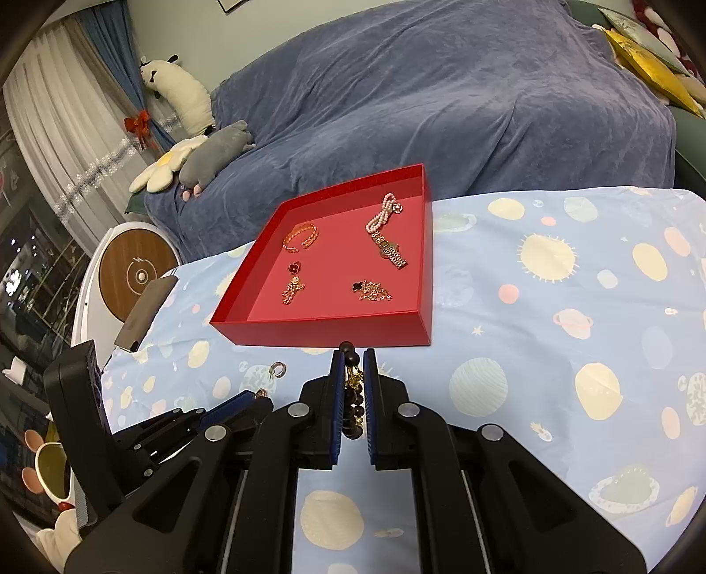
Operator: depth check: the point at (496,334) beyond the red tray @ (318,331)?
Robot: No
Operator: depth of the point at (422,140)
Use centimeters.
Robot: 64.3
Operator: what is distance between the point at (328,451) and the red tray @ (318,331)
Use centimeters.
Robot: 17.5
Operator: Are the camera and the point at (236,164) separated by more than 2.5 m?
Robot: No
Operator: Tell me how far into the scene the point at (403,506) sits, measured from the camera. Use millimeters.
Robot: 141
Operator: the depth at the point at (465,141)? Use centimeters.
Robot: 60.4
